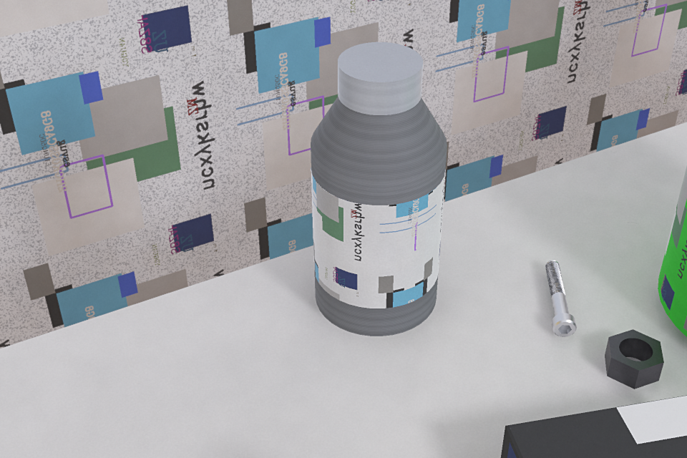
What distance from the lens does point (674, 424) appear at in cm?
31.4

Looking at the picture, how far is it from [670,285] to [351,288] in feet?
0.414

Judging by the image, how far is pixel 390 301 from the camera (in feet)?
1.229

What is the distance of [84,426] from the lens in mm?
349

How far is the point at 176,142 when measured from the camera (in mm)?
730

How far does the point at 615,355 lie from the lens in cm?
36.2

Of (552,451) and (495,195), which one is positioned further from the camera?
(495,195)

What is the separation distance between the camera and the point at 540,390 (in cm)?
36.2

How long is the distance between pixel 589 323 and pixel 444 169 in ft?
0.304

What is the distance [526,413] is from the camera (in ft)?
1.157

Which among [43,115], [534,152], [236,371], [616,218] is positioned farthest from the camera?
[534,152]

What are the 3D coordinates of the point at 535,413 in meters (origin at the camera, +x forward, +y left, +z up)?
(0.353, -0.070, -0.068)

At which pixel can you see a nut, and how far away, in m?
[638,351], 0.372 m

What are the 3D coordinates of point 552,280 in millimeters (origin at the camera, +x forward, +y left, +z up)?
(402, -87, -21)

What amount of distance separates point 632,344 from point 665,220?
0.096 metres

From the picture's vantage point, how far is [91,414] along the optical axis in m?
0.354

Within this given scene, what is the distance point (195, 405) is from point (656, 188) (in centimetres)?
24.7

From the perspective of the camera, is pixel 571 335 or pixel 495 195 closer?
pixel 571 335
